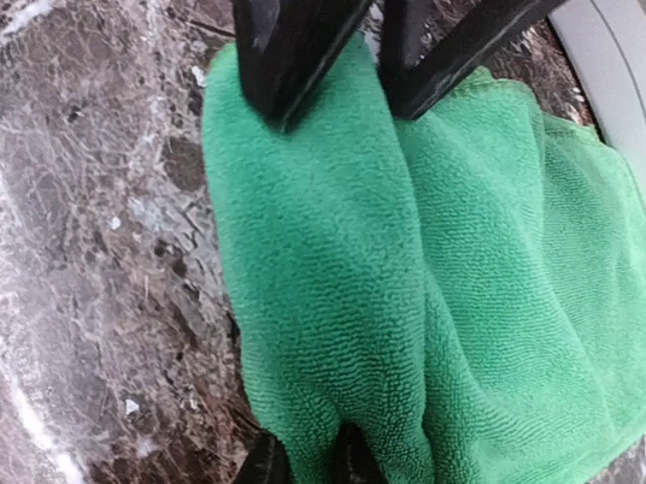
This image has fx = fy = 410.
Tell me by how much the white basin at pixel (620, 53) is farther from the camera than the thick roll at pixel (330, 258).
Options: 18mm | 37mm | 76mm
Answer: 76mm
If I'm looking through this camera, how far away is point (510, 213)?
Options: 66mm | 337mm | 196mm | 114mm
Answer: 114mm
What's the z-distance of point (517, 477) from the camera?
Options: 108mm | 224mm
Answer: 108mm
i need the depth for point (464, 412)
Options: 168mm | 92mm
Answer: 92mm
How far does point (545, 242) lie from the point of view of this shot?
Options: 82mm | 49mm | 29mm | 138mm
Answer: 138mm
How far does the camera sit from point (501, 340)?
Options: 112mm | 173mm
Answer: 112mm
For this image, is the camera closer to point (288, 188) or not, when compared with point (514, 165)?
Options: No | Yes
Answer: Yes
